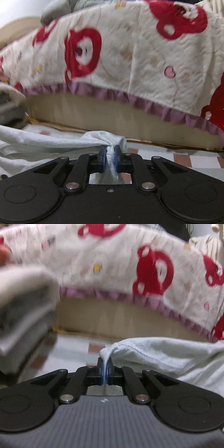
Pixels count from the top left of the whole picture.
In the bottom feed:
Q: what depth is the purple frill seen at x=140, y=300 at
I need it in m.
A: 0.536 metres
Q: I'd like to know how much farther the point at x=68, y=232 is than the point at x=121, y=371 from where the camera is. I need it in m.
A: 0.322 metres
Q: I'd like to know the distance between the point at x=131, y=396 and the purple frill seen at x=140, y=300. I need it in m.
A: 0.520 metres
